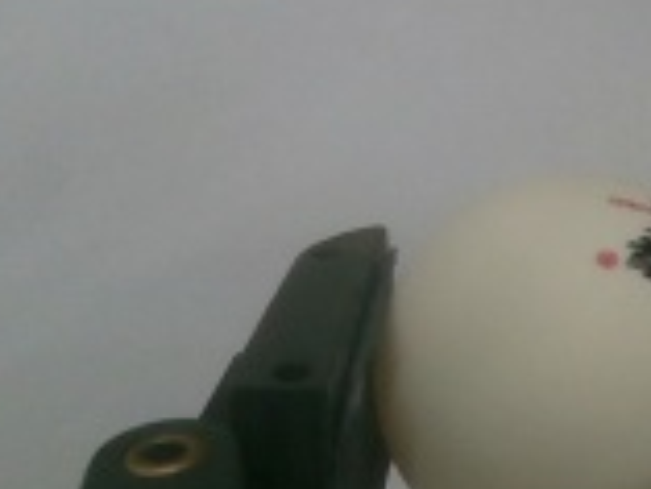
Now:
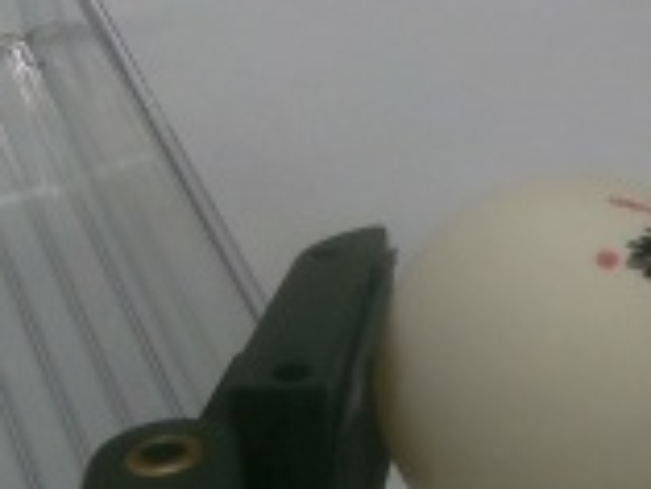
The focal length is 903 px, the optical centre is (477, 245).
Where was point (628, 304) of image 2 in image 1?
moved
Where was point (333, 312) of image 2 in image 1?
on the gripper
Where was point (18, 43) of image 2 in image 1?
out of view
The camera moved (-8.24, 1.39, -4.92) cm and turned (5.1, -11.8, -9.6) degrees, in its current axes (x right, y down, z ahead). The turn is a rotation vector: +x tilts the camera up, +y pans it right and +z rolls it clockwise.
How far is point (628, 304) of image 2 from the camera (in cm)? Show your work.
Match in image 1: it moved, so can't triangulate
Depth: about 6.6 cm
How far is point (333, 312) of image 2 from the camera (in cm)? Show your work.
Match in image 1: it moves with the camera, so can't triangulate
Depth: about 8.3 cm
